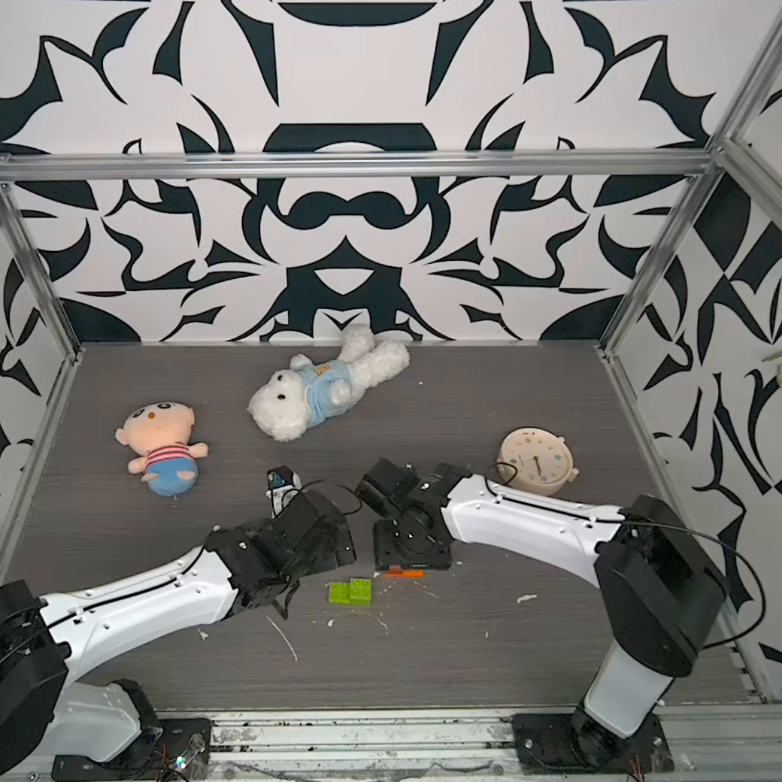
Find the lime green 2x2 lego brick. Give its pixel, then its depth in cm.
(359, 588), 86.8 cm
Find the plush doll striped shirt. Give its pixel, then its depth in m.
(163, 430), 0.990 m
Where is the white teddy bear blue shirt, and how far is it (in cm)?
(294, 398), 102.4 cm
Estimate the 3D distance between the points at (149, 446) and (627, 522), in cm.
74.7
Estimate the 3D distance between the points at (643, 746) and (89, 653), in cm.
72.5
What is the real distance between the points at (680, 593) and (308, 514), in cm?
35.3
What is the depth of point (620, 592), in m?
0.464
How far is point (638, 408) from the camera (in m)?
1.193
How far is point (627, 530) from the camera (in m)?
0.509
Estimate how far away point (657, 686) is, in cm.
54.4
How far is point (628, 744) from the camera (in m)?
0.638
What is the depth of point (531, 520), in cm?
55.1
